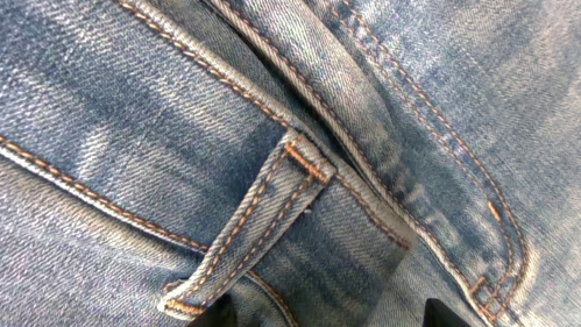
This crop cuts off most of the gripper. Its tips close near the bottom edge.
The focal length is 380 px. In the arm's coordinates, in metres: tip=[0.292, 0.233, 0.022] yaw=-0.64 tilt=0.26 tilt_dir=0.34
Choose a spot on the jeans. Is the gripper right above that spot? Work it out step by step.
Jeans: at (335, 147)
Going straight down, the gripper lands at: (323, 295)
Offset right in the picture: about 0.005 m
Offset up in the picture: about 0.041 m
Picture right, in the arm's axes = (cos(yaw), sin(yaw)) = (cos(-0.64), sin(-0.64)) = (0.802, -0.597)
Picture up, in the arm's axes = (-sin(yaw), cos(yaw)) = (0.597, 0.802)
Move = offset right * picture right + offset up * picture up = 0.005 * (0.802, -0.597) + 0.041 * (0.597, 0.802) = (0.028, 0.030) m
New position = tip + move = (0.292, 0.233) + (0.028, 0.030) = (0.320, 0.263) m
Distance to move = sqrt(0.028^2 + 0.030^2) = 0.041 m
Lined up (within 0.02 m)? 0.041 >= 0.02, so no
